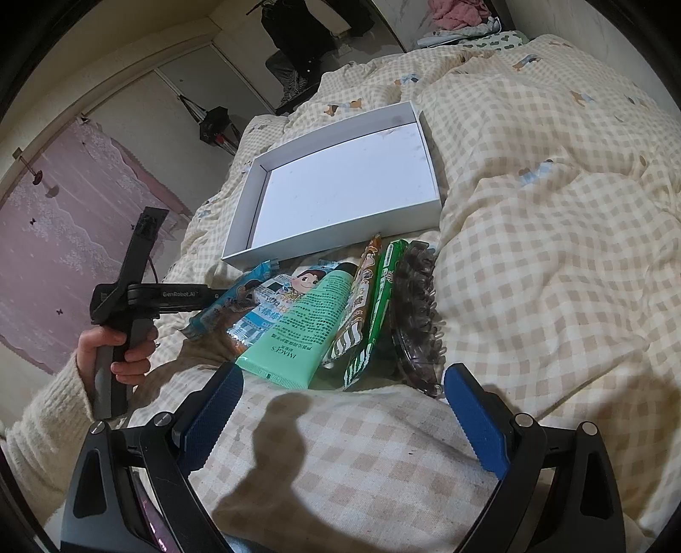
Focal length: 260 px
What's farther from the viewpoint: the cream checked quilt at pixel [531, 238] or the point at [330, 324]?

the point at [330, 324]

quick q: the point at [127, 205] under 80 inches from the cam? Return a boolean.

true

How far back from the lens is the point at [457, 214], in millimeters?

187 millimeters

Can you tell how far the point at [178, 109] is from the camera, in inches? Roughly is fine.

55 inches

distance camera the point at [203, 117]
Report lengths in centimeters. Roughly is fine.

154 centimeters

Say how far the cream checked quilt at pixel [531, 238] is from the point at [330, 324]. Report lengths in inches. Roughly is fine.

6 inches

